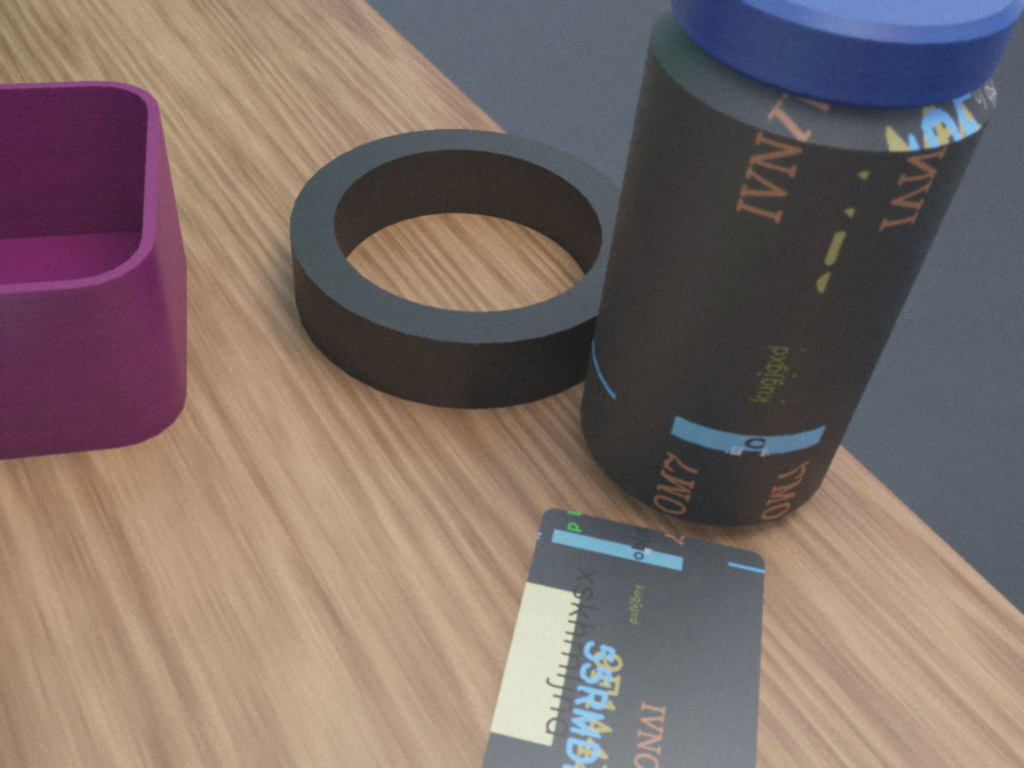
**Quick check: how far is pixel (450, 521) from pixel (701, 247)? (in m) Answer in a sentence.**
The straight-line distance between pixel (450, 521) and pixel (701, 247) is 0.093 meters.

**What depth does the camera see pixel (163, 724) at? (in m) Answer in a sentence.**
From the lens, pixel (163, 724) is about 0.206 meters away.

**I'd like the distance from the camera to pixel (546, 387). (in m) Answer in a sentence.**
Seen from the camera, pixel (546, 387) lies at a depth of 0.277 meters.

